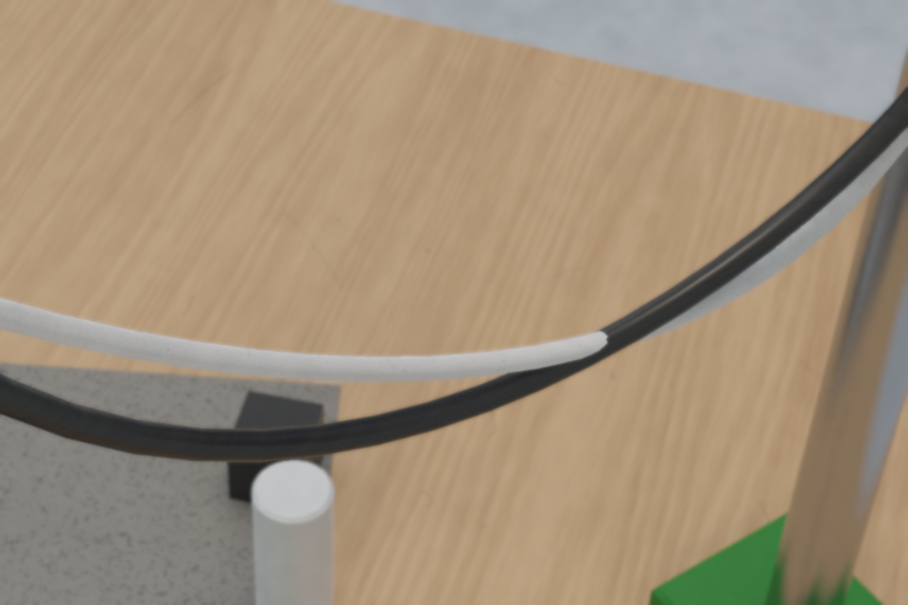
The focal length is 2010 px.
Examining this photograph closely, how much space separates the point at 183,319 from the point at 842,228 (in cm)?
28.8

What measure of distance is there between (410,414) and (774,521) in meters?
0.295

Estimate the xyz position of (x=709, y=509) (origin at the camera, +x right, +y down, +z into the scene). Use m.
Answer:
(0.097, 0.078, 0.761)

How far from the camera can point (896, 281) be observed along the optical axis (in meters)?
0.571

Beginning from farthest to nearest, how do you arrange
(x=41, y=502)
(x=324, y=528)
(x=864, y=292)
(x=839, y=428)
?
(x=41, y=502) > (x=324, y=528) > (x=839, y=428) > (x=864, y=292)

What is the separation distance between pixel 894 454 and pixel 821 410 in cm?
17.5

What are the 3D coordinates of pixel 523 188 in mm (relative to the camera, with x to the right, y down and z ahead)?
(31, -50, 887)

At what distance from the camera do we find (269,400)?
0.749 metres

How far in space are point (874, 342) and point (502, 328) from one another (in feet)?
0.844

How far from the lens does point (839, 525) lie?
2.120ft

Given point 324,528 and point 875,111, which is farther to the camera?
point 875,111

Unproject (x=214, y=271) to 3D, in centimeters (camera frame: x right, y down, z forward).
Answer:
(-10.0, -1.3, 84.0)

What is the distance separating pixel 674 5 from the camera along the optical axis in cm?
209.2

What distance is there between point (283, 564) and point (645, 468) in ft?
0.554

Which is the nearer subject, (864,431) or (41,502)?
(864,431)

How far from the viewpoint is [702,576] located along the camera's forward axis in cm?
71.8

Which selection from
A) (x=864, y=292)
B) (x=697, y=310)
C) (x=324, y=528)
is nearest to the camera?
(x=697, y=310)

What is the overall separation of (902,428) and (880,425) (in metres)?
0.188

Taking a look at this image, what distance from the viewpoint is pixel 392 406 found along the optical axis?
2.595 ft

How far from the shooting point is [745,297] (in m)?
0.844

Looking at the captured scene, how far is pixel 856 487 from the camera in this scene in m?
0.633

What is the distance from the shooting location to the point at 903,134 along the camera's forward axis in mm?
536

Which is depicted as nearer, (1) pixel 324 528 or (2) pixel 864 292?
(2) pixel 864 292
